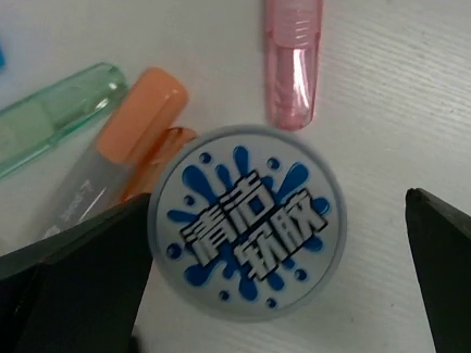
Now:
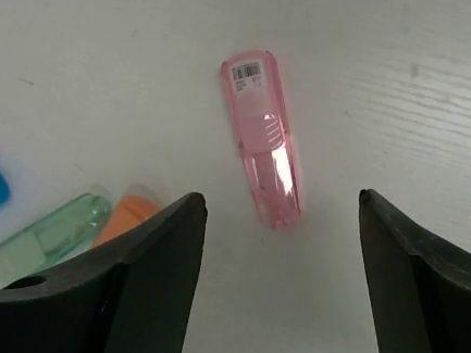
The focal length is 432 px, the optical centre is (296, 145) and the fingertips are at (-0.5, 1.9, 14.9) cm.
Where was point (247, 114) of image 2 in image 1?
[284, 4]
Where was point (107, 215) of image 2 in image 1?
[125, 90]
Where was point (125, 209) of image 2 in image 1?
[150, 81]
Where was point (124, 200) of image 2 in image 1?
[147, 74]
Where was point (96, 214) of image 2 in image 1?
[113, 87]
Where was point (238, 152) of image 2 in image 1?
[263, 39]
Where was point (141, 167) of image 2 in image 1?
[162, 42]
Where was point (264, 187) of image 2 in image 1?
[282, 83]
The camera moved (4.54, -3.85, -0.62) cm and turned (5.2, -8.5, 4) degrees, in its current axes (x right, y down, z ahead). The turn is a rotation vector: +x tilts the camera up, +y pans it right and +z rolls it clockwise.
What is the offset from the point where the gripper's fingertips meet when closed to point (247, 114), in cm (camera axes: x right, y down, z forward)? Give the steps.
In image 1: (284, 4)
Lens distortion: small
Without the rotation = (284, 4) rotated by (-5.2, 8.5, -4) degrees = (340, 45)
Parallax in x = 340 − 247 = 93 px
Pixels from centre = 340 − 296 = 44 px
Depth = (focal length × move right − pixels from centre × move ahead) / parallax = (432 × 4.54 − 44 × (-0.62)) / 93 = (1961.28 − (-27.28)) / 93 = 1988.56 / 93 = 21.4 cm
Right of the camera = (x − centre x) × depth / focal length = (247 − 296) × 21.4 / 432 = -2.4 cm
Down from the camera = (y − centre y) × depth / focal length = (114 − 145) × 21.4 / 432 = -1.5 cm
From the fingertips = (right, down, depth) − fingertips = (-2.4, -1.5, 21.4) − (-0.5, 1.9, 14.9) = (-1.9, -3.4, 6.5) cm
Between the fingers? no
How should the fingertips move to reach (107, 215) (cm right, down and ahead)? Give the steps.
In image 1: (125, 90)
Lens distortion: small
Without the rotation = (125, 90) rotated by (-5.2, 8.5, -4) degrees = (194, 140)
Parallax in x = 194 − 107 = 87 px
Pixels from centre = 194 − 296 = -102 px
Depth = (focal length × move right − pixels from centre × move ahead) / parallax = (432 × 4.54 − (-102) × (-0.62)) / 87 = (1961.28 − 63.24) / 87 = 1898.04 / 87 = 21.8 cm
Right of the camera ≈ -9.7 cm
Down from the camera ≈ 3.6 cm
From the fingertips = (right, down, depth) − fingertips = (-9.7, 3.6, 21.8) − (-0.5, 1.9, 14.9) = (-9.2, 1.7, 6.9) cm
Between the fingers? no
